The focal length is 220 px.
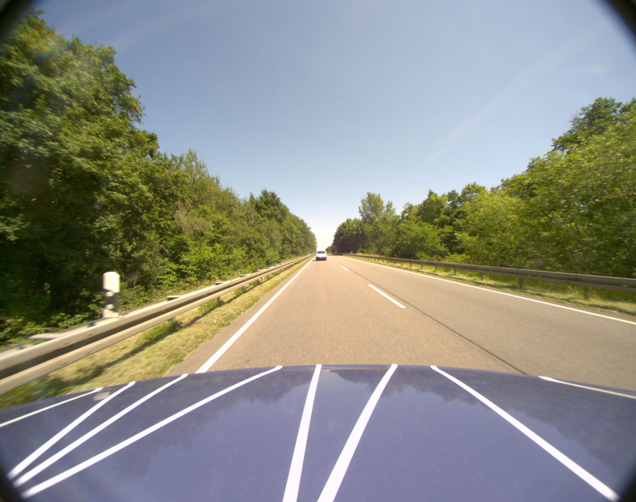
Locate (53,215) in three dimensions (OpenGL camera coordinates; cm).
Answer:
(-632, 92, -532)

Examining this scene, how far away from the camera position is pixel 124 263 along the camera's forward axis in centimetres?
820

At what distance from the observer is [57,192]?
4882mm

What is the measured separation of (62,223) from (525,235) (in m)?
18.6

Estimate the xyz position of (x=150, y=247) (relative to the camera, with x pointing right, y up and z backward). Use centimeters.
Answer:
(-769, 28, -1015)

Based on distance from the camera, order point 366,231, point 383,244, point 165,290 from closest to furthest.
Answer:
point 165,290 → point 383,244 → point 366,231

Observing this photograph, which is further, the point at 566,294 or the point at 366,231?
the point at 366,231

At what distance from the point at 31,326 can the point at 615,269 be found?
18846 millimetres

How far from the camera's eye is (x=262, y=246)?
2344 centimetres

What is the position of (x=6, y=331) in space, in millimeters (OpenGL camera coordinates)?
(-7438, -1847, -5307)

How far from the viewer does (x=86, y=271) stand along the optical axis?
7197 mm

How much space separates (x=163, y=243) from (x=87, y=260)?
6541 millimetres

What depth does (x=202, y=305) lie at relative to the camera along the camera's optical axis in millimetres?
4813

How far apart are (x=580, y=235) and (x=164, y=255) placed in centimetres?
2042

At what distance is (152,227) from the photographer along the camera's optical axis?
27.9 ft

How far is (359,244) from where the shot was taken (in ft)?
248

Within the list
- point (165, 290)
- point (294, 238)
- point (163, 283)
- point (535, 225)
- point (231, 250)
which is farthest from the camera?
point (294, 238)

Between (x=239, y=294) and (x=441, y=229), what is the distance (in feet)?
90.9

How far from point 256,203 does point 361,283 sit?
91.0 ft

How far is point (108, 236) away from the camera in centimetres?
640

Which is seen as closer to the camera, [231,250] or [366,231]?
[231,250]

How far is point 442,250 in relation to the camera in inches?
971

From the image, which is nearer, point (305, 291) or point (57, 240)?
point (57, 240)
